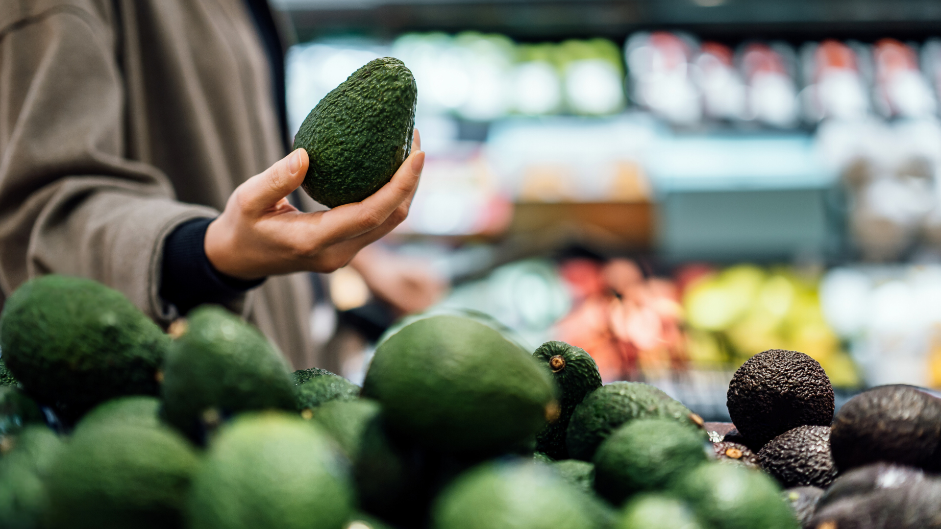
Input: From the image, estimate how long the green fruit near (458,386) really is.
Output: Somewhere around 3.9 in.
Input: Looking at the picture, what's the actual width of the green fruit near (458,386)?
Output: Roughly 2.7 in.
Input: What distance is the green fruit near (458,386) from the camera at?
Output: It's 18.1 in away.
